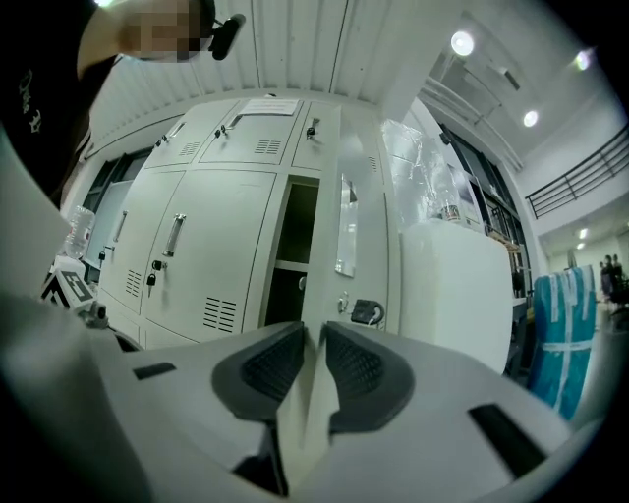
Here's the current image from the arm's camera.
Give me the range from the camera to point (x=234, y=251). -> approximately 286 mm
Give me the range from the camera to point (x=444, y=322). -> approximately 240 mm
Give me the range from the camera to point (x=302, y=174). -> approximately 354 mm
Give me the range from the camera to point (x=231, y=203). -> approximately 314 mm
Give me the range from the camera to point (x=256, y=151). -> approximately 364 mm
Give me the range from the camera to point (x=181, y=283). -> approximately 254 mm
Estimate the camera's range to point (x=411, y=131). -> approximately 578 mm
how far is it point (x=181, y=283) to point (x=444, y=322) -> approximately 581 mm
